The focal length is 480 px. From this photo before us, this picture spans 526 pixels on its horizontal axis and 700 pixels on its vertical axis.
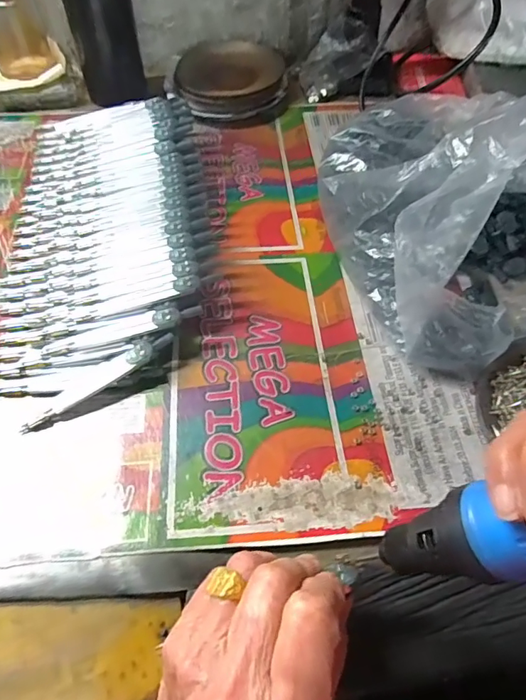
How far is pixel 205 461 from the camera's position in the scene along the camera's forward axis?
0.295 m

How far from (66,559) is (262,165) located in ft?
1.259

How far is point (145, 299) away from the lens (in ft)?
1.109

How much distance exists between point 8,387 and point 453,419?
29.7 cm

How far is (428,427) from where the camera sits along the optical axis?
1.025 ft

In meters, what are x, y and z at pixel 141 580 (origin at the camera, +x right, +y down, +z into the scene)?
(-0.064, 0.122, 0.254)

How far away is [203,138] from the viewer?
1.623 ft

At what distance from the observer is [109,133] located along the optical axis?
0.455 m

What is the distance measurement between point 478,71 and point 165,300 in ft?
1.548

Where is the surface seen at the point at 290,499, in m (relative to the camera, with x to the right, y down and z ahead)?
(0.016, 0.088, 0.282)

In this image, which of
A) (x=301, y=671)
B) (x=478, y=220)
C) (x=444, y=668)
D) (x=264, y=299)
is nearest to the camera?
(x=301, y=671)

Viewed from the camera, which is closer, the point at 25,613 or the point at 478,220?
the point at 25,613

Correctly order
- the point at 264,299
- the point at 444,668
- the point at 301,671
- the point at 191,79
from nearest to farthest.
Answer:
the point at 301,671 < the point at 444,668 < the point at 264,299 < the point at 191,79

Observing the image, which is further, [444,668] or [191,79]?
[191,79]

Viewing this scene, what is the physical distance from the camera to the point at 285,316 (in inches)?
14.38

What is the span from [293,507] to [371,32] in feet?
1.754

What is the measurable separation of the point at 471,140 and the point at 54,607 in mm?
381

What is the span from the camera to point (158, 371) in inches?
13.04

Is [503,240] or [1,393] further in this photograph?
[503,240]

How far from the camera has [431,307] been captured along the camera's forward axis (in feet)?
1.060

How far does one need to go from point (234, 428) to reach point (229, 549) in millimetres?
75

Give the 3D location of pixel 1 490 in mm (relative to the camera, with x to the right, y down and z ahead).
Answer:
(-157, 84, 287)

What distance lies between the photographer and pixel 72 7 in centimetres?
45.9
